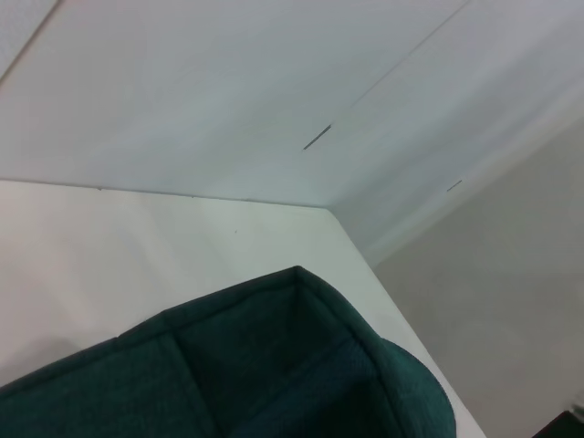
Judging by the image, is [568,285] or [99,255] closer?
[99,255]

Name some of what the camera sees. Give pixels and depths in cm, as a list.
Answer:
- white panelled wall [275,101]: 52.7 cm

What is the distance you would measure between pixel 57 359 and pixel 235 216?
0.317 m

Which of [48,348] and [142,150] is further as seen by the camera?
[142,150]

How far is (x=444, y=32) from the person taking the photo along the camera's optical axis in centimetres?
59.2

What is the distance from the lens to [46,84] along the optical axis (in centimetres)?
35.8

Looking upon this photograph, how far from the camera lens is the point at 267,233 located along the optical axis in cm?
69.0

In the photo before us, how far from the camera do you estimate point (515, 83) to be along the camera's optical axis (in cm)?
86.6

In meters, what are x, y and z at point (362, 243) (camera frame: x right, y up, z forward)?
(0.175, -0.050, 1.268)

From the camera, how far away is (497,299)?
1.505 m

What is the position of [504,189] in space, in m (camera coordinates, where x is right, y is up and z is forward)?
(0.574, 0.085, 1.476)

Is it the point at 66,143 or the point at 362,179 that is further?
the point at 362,179

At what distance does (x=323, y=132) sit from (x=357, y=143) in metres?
0.099

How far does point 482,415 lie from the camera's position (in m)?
1.544

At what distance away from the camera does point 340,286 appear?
0.765 meters

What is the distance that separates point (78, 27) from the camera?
334 millimetres

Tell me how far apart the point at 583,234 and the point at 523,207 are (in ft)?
0.512

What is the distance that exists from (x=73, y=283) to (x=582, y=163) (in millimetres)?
1359
